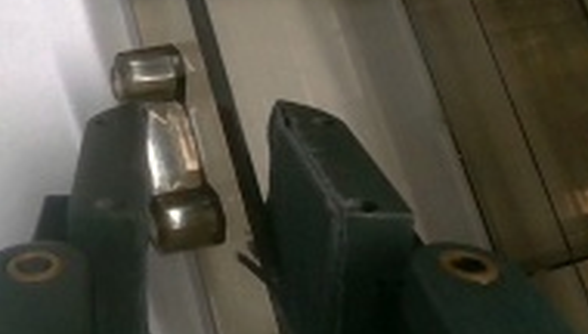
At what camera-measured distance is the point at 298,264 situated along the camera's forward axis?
0.284 feet

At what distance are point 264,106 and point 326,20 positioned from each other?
28 mm

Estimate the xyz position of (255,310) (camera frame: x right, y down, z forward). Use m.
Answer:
(-0.006, 0.022, 0.105)

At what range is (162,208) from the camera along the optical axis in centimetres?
9.3

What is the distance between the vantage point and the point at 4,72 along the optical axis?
115 mm

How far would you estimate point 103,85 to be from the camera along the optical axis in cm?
12.4

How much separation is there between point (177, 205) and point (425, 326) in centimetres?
3.8

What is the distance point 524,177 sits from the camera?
0.506 feet

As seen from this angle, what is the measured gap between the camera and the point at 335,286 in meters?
0.078

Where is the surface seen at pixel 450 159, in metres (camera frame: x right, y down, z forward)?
(0.033, -0.002, 0.159)

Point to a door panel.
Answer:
[224, 140]

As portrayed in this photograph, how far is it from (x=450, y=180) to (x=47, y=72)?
0.294 feet

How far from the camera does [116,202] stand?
2.85 inches

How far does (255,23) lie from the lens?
0.144 meters
